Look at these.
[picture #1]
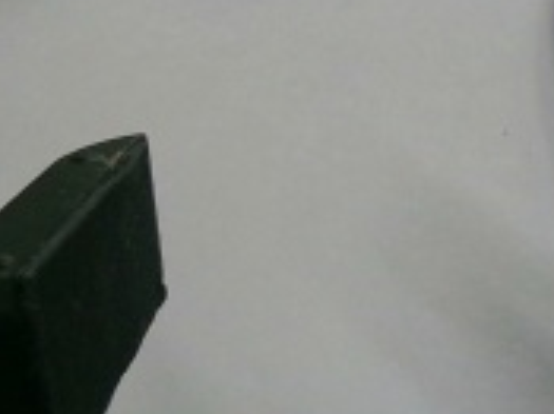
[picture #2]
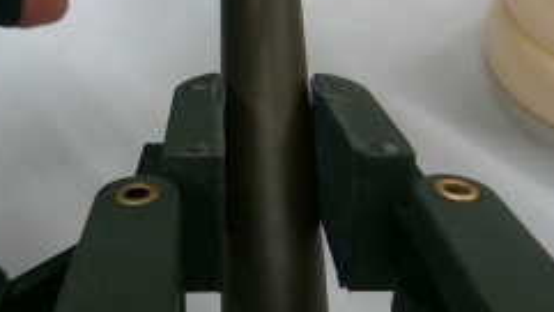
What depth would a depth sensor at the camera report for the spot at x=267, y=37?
9.1 cm
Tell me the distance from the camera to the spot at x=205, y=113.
8.1 cm
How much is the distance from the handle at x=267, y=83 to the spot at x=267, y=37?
0.9 cm
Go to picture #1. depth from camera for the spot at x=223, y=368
17.3 cm
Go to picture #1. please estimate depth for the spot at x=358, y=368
15.8 cm
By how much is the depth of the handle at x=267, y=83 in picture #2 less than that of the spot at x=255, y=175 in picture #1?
11.6 cm
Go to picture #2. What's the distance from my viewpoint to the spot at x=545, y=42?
17.8 cm
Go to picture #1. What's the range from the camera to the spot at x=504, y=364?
14.4 cm
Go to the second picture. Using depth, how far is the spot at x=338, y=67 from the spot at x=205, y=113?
16.7 cm
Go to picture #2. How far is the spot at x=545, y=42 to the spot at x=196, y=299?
15.2 cm
